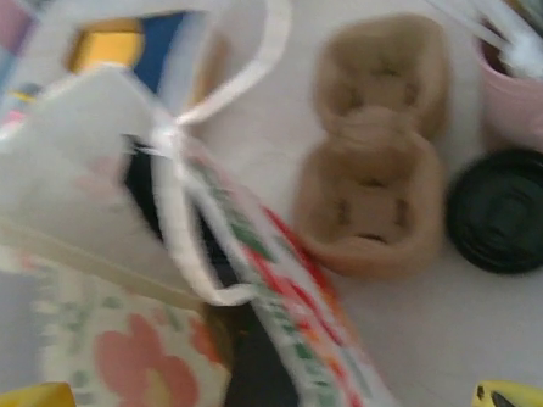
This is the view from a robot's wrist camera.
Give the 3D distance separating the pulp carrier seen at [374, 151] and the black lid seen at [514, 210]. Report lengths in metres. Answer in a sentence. Taking depth into account, the pulp carrier seen at [374, 151] and the black lid seen at [514, 210] are 0.112 m apart.
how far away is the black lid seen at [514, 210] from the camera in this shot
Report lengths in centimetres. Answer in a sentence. The camera is separated from the black lid seen at [514, 210] by 35.5 cm.
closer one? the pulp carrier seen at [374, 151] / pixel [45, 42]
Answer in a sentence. Comparing the pulp carrier seen at [374, 151] with pixel [45, 42], the nearer to the camera is the pulp carrier seen at [374, 151].
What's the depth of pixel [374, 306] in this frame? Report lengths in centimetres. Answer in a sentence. Relative to the camera, pixel [374, 306] sits at a depth of 39.3 cm.
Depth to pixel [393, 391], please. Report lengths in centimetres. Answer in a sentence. The distance between the lens and pixel [393, 391] is 36.0 cm.
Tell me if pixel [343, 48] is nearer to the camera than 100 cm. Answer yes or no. yes
